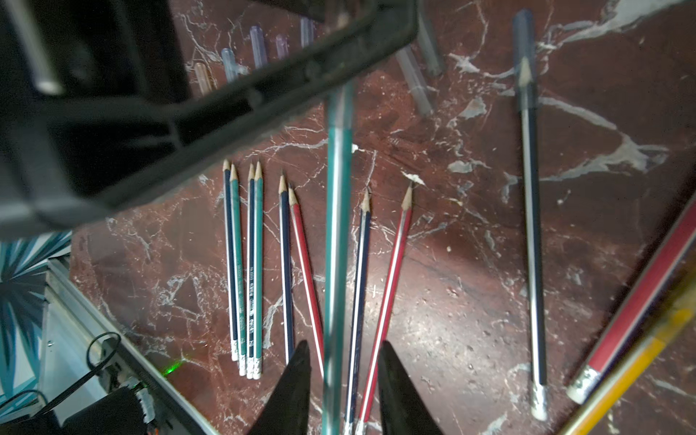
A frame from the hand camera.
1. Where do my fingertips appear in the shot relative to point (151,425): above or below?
In the shot, the fingertips are above point (151,425).
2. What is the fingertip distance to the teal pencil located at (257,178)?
Around 15.5 centimetres to the teal pencil located at (257,178).
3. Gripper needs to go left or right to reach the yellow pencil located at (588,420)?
Easy: right.
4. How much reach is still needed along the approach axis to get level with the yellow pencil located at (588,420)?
0.6 centimetres.
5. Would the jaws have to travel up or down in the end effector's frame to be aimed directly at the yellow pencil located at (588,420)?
In the gripper's frame, pointing straight at the yellow pencil located at (588,420) requires the gripper to move down.
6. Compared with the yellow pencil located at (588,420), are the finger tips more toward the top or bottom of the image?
The finger tips are closer to the top edge than the yellow pencil located at (588,420).
